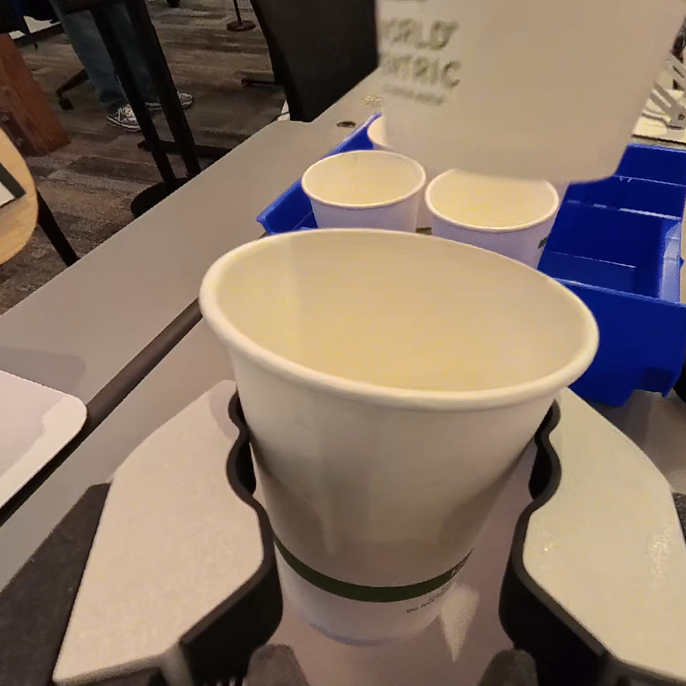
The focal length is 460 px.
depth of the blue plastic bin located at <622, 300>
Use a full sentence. The blue plastic bin located at <622, 300> lies at roughly 9.8in from the camera.
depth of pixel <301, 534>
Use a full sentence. Pixel <301, 534> lies at roughly 4.4in from the camera.
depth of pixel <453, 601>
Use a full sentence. Pixel <453, 601> lies at roughly 8.9in from the camera.
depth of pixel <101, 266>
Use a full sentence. Pixel <101, 266> lies at roughly 20.4in from the camera.
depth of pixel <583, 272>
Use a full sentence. Pixel <583, 272> lies at roughly 16.9in from the camera.
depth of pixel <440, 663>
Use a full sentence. Pixel <440, 663> lies at roughly 8.1in from the camera.
